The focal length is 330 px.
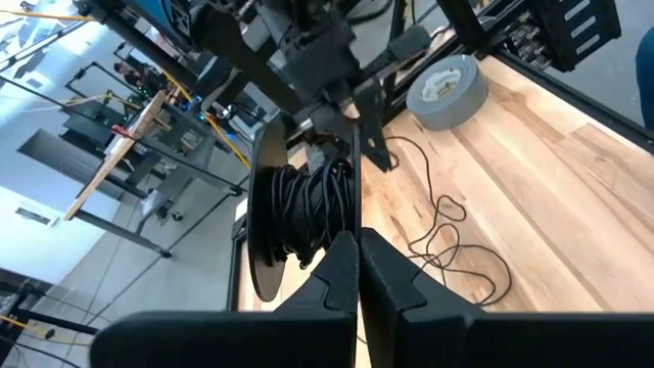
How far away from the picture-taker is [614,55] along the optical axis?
1.231 m

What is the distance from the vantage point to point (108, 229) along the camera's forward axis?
3.197 metres

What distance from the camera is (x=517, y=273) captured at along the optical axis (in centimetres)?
38.8

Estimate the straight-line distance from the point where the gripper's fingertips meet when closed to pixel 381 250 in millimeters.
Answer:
24

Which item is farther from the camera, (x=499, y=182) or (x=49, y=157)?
(x=49, y=157)

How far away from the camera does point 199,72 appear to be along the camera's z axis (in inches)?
41.36

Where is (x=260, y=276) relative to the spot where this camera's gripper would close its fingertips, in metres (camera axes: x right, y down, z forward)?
(-0.036, 0.014, 0.012)

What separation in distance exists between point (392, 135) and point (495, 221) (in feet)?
1.008

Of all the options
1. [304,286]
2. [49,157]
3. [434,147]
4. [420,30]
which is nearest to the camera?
[304,286]

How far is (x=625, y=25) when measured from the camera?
1267mm

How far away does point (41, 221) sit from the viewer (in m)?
4.933

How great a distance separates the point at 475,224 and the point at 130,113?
4003 mm

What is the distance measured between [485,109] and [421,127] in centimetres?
12.4

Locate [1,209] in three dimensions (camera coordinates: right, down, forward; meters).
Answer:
(-4.680, 0.314, 4.677)

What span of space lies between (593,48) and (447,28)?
29.3 centimetres

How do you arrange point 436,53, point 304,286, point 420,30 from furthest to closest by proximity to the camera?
point 436,53 > point 420,30 > point 304,286

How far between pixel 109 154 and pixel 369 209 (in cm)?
293.9

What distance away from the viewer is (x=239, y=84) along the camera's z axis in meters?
1.008

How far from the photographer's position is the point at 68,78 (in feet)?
13.319

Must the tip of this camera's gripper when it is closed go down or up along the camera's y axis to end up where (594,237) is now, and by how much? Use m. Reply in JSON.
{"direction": "down", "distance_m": 0.036}

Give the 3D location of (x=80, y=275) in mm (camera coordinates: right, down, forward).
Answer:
(-3991, 1415, 5237)

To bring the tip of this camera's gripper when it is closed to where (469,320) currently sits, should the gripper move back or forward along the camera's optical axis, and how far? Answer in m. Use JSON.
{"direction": "back", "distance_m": 0.070}

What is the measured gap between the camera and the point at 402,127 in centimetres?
68.9

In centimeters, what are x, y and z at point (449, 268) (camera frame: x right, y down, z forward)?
(16.3, 11.1, 45.2)

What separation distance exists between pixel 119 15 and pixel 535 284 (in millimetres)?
1147

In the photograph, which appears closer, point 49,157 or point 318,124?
point 318,124

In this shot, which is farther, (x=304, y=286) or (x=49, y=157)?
(x=49, y=157)
